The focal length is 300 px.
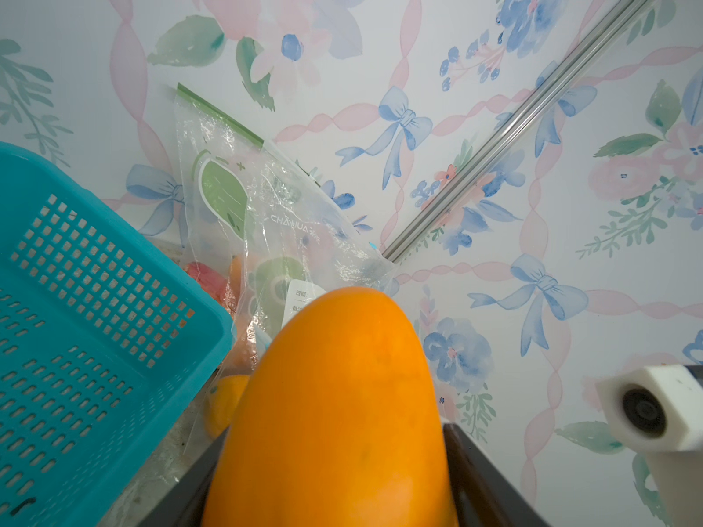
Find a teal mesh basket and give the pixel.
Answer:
(65, 320)

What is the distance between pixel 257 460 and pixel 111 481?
169 millimetres

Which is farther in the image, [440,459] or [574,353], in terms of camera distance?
[574,353]

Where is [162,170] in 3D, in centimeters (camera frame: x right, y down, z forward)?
(-27.3, -12.6, 42.2)

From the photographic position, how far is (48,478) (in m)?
0.213

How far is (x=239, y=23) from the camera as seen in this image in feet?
1.170

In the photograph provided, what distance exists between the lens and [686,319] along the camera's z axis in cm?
46.3

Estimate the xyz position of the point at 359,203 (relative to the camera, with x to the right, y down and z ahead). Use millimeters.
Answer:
(16, -121, 643)

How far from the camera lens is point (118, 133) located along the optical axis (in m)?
0.368

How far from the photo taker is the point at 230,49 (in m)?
0.369

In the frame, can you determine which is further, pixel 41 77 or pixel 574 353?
pixel 574 353

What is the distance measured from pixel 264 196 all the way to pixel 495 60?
0.521 metres

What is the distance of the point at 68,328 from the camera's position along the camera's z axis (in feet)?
0.937

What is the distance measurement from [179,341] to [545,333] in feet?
2.008

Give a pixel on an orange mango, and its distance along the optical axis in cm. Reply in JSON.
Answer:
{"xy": [331, 402], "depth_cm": 6.6}

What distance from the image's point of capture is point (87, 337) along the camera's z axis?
29.2cm

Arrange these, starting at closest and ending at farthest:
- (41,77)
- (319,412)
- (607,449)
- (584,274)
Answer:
(319,412), (41,77), (607,449), (584,274)

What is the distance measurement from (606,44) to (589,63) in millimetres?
39

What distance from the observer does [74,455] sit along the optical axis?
0.230 meters
